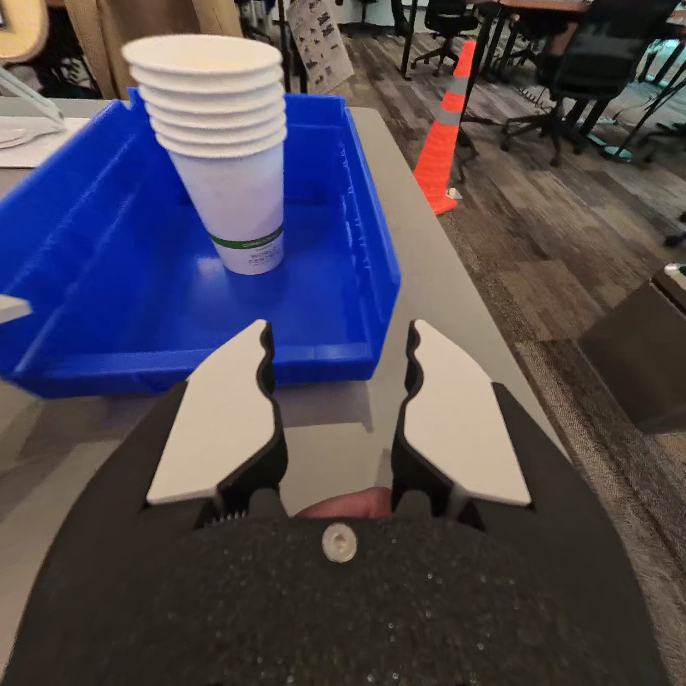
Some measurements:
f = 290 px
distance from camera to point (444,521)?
roughly 52 millimeters
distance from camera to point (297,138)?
roughly 323 millimeters
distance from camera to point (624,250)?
roughly 1592 millimeters
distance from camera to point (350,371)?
roughly 183 millimeters
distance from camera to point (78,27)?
roughly 1015 millimeters
